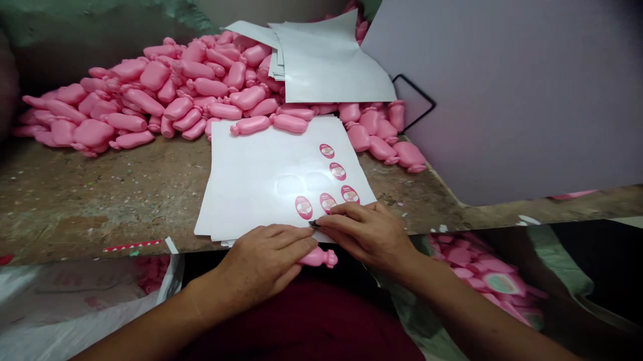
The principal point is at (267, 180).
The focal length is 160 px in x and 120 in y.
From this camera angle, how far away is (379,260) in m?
0.164

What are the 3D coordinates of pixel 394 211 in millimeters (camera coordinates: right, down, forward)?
(210, 68, 259)

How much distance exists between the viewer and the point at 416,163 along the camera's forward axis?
0.954ft

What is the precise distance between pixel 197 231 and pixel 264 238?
4.66 inches

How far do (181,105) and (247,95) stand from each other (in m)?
0.144

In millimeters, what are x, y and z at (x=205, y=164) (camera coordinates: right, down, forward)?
(-130, -45, 327)

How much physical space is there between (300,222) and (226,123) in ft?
1.021

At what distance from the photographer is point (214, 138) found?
329 mm

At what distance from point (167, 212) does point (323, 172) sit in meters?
0.288

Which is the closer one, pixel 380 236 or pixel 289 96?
pixel 380 236

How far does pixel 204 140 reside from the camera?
362 millimetres

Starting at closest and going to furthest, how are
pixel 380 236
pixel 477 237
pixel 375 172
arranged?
1. pixel 380 236
2. pixel 375 172
3. pixel 477 237

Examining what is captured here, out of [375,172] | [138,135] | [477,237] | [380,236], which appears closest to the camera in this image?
[380,236]

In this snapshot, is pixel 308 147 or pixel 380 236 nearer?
pixel 380 236

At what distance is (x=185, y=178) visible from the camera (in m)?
0.308

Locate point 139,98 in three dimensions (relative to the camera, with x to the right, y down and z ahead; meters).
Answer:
(-0.263, -0.221, 0.321)

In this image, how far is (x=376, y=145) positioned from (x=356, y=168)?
0.310 feet

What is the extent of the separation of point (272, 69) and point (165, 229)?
1.505ft

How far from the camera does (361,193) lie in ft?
0.840

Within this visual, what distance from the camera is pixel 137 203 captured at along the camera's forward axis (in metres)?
0.285

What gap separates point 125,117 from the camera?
340 mm

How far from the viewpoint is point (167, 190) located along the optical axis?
0.297 metres
